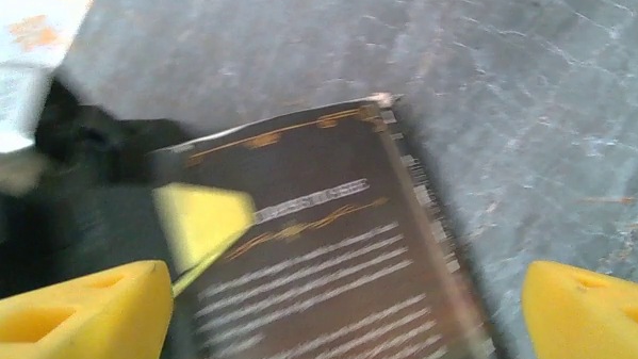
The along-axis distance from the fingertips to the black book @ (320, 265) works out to 3in.
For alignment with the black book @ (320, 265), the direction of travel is left.
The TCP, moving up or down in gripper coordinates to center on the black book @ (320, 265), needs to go 3in down.
